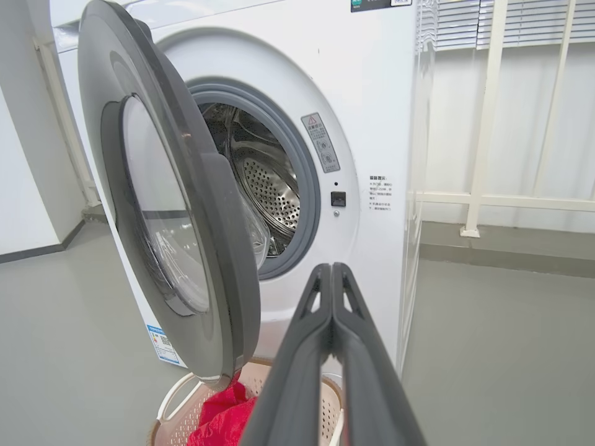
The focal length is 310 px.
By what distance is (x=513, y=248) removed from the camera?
3.560ft

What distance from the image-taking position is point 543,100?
1.02 metres

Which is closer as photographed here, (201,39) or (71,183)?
(201,39)

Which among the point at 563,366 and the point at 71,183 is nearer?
the point at 563,366

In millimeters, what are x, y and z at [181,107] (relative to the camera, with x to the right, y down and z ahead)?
(-83, -82, 231)

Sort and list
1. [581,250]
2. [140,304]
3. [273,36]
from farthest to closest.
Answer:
[581,250], [140,304], [273,36]

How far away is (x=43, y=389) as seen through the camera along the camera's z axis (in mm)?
781

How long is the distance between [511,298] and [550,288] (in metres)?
0.16

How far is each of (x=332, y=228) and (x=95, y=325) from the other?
0.99 m

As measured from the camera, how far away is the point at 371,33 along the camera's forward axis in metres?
0.35

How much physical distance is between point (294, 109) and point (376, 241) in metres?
0.21

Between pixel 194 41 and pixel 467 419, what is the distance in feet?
2.71

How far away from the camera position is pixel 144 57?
0.24m

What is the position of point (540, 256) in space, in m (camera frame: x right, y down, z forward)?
(0.882, 0.118, 1.027)

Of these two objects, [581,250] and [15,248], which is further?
[15,248]

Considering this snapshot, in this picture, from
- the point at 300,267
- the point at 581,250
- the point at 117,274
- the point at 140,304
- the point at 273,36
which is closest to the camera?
the point at 273,36

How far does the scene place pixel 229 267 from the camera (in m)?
0.25

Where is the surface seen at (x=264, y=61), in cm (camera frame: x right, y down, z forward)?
(-4.4, -21.2, 42.2)

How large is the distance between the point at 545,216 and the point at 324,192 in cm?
119.5

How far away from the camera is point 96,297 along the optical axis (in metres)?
1.22

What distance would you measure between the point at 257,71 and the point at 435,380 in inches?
28.67

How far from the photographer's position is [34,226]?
169.5 cm

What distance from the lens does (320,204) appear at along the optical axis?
1.517 ft
